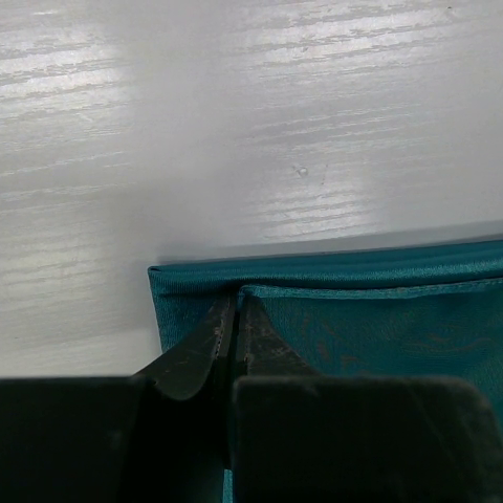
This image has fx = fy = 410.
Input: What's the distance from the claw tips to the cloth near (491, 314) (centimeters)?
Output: Distance is 11.9 centimeters.
